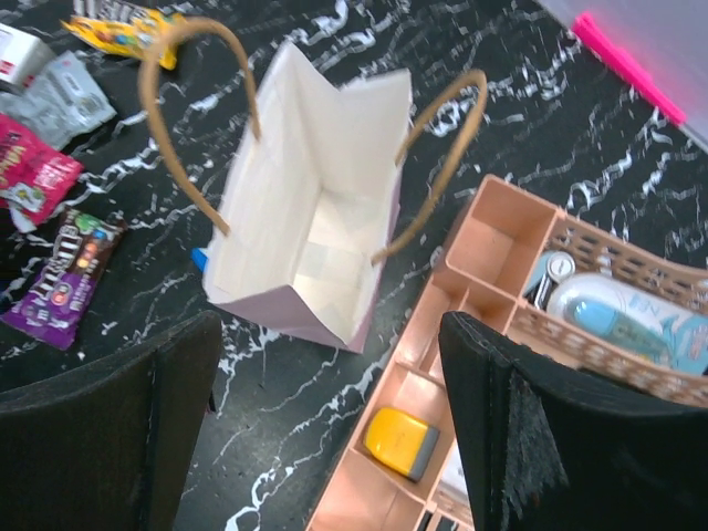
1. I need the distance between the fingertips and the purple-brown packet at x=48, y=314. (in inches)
~14.1 inches.
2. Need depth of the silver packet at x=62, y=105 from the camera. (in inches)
~16.6 inches.
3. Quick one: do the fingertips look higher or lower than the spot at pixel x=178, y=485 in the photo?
Higher.
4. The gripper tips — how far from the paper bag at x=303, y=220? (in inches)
~10.2 inches.
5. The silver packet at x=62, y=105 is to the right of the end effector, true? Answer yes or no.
No.
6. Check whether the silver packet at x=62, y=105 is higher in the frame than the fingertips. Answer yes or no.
Yes.
